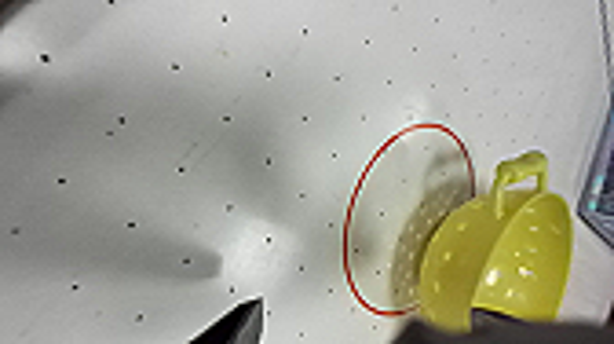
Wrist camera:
I'm wondering how far the surface at (210, 221) is from the surface at (316, 38). Use centimeters. Just the number. -> 9.1
depth of the surface at (162, 309)
Use centimeters. Just the number. -> 12.7
Which is the far one, the surface at (407, 155) or the surface at (210, 221)? -> surface at (407, 155)
what is distance of the surface at (316, 38) to the camera
Use centimeters. Just the number. -> 14.6
i need the depth for the surface at (349, 159)
Use centimeters. Just the number. -> 16.9
Which is further off, the surface at (374, 151) or the surface at (268, 100)? -> surface at (374, 151)
